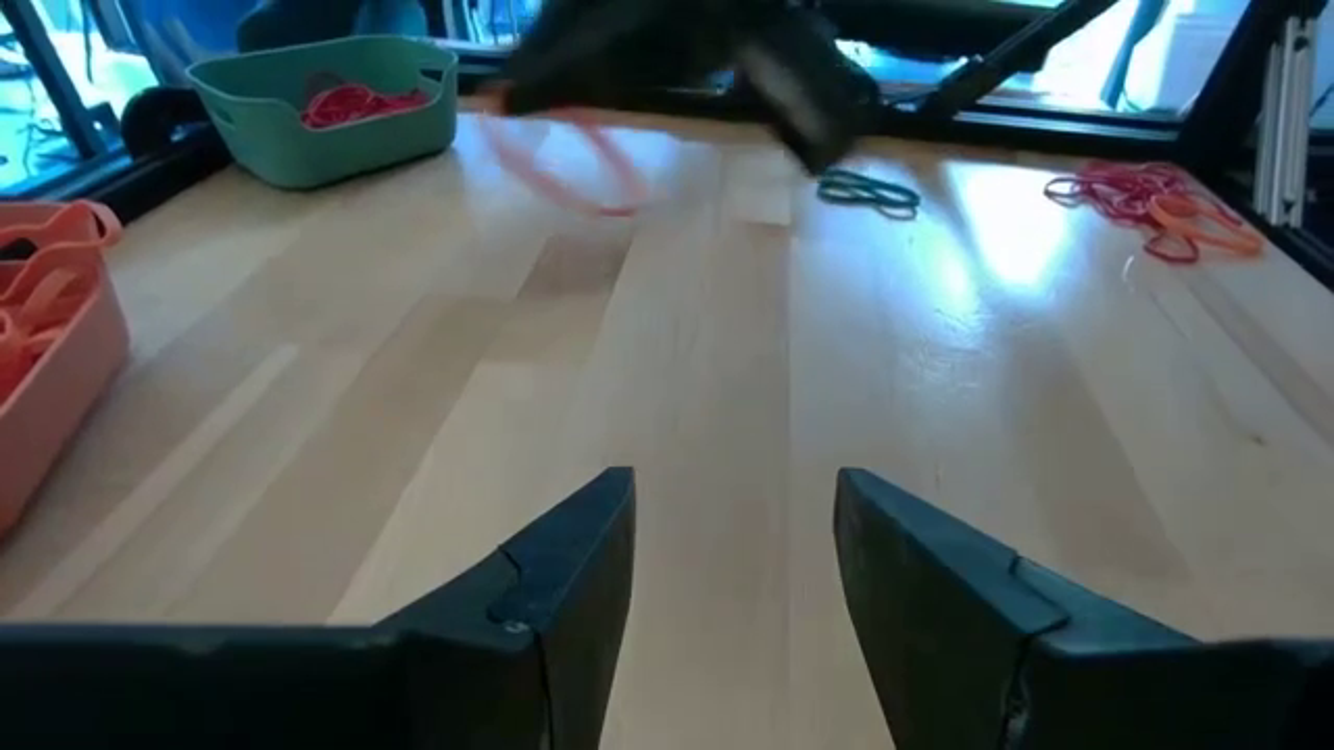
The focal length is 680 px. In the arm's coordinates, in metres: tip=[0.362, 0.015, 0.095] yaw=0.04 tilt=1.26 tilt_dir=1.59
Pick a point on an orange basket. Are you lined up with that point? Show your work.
Orange basket: pixel (63, 319)
Where the gripper would land, going straight down: below the image
Error right in the image ≈ -0.240 m
Error up in the image ≈ 0.140 m
Image right, in the arm's axes = (cos(yaw), sin(yaw)) = (cos(0.04), sin(0.04)) = (0.999, 0.040)
Image up, in the arm's axes = (-sin(yaw), cos(yaw)) = (-0.040, 0.999)
Move = error right · image right + error up · image up = -0.240 · (0.999, 0.040) + 0.140 · (-0.040, 0.999) = (-0.245, 0.130) m
Goal = tip + move = (0.362, 0.015) + (-0.245, 0.130) = (0.117, 0.145) m
Length of the move = √((-0.245)² + 0.130²) = 0.277 m
Lined up (within 0.02 m)? 0.277 ≥ 0.02, so no
